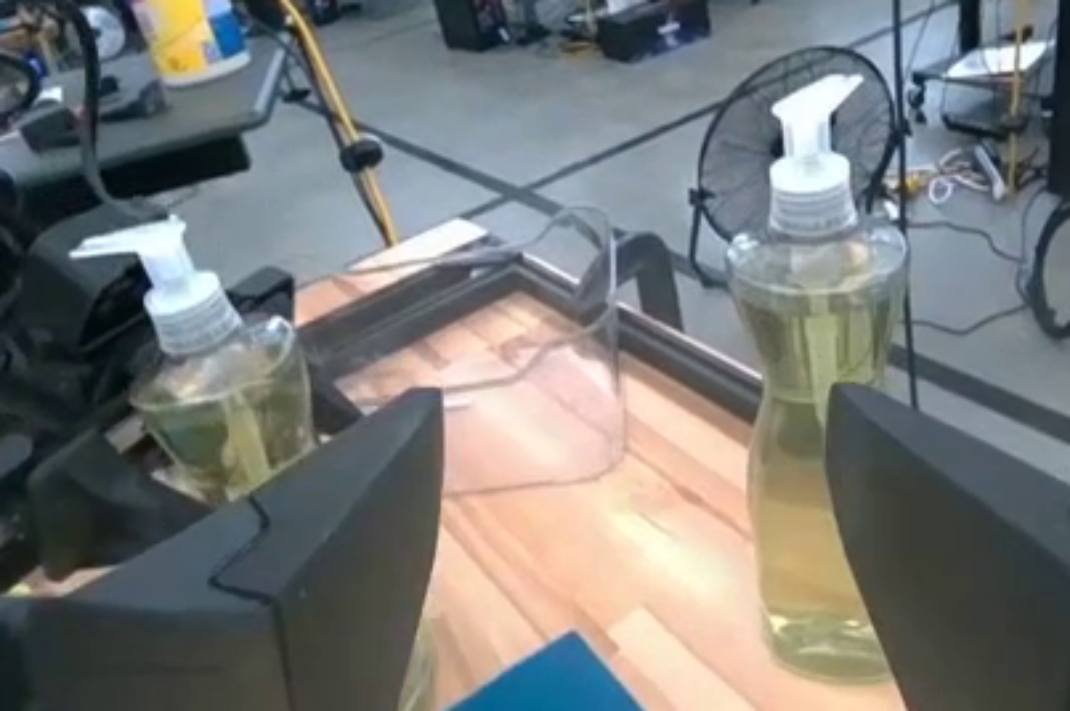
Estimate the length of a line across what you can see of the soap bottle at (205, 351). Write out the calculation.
Actual size: about 5.5 cm
Edge pixels: (142, 377), (284, 319)
Size in the image = sqrt((284 - 142)^2 + (377 - 319)^2) = 153 px
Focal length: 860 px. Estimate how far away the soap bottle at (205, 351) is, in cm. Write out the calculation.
Depth = focal length * actual size / size in the image = 860 * 5.5 / 153 = 30.9 cm
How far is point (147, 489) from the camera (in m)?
0.315
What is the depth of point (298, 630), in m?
0.061
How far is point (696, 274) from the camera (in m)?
2.326
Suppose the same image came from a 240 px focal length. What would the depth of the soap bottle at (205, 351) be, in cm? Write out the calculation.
Depth = focal length * actual size / size in the image = 240 * 5.5 / 153 = 8.6 cm
